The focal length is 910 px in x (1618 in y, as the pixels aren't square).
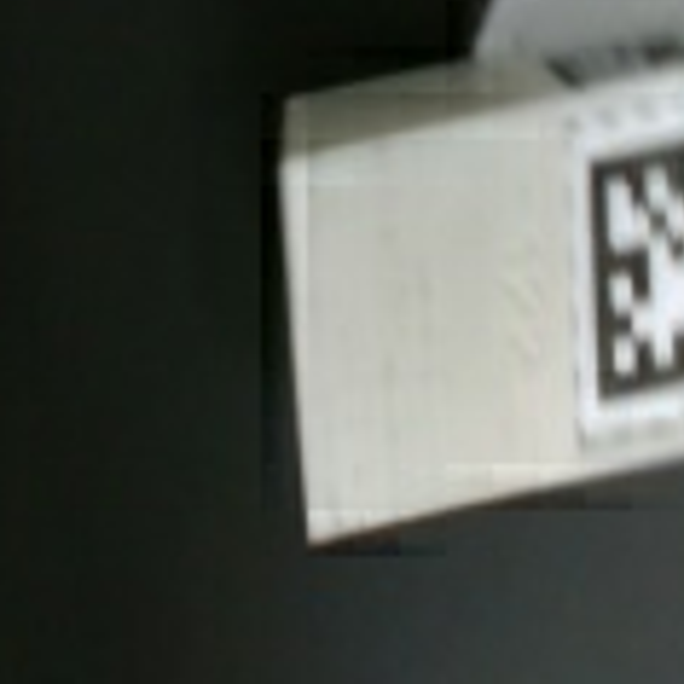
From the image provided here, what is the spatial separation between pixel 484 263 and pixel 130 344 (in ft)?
0.207

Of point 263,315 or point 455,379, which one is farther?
point 263,315

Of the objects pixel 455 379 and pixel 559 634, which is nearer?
pixel 455 379

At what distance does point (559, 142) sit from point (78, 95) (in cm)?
7.6

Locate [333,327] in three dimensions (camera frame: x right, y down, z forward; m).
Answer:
(-0.001, -0.001, 0.122)

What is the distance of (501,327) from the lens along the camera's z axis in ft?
0.402

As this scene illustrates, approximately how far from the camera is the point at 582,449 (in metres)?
0.126

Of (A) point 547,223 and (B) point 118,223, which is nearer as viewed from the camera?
(A) point 547,223

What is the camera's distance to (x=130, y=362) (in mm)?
153

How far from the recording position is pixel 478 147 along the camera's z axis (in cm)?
11.9

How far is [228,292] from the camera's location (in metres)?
0.152

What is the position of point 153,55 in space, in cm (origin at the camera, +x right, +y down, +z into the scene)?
(-3.0, -2.6, 14.5)

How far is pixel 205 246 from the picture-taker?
151 millimetres

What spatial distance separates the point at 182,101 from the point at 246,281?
20 millimetres

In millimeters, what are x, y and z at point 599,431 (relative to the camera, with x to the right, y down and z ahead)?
(35, 7, 126)

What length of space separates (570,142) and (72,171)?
0.079 metres

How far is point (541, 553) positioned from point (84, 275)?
82mm

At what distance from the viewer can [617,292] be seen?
12.3cm

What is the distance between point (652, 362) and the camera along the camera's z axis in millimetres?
125

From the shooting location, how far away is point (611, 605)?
0.534 feet

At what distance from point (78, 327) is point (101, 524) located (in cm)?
2.0
